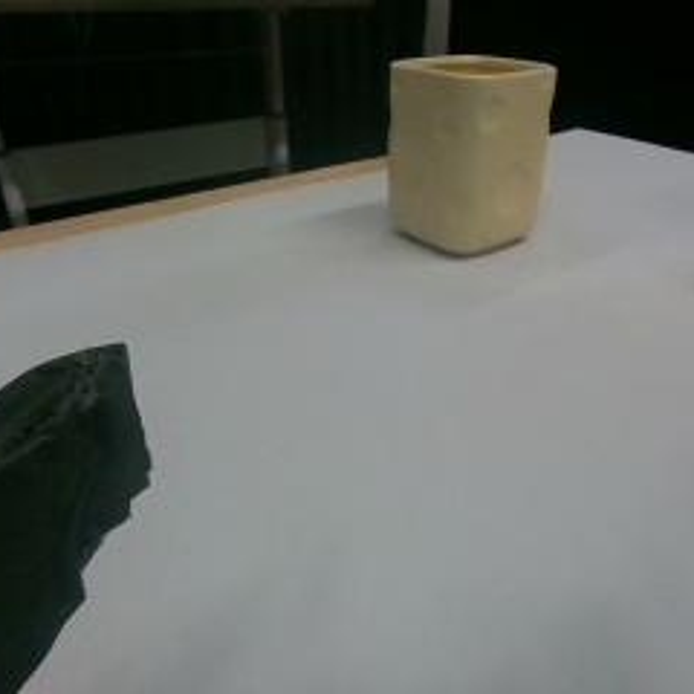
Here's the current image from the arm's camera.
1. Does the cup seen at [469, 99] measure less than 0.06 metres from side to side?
no
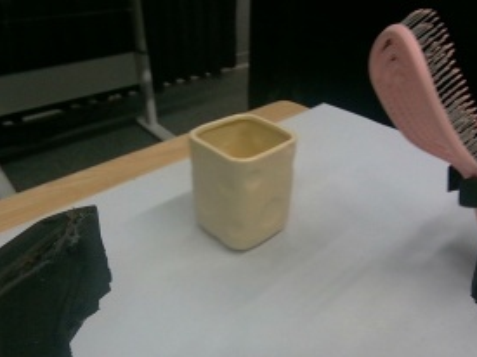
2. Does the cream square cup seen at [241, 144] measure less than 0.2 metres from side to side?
yes
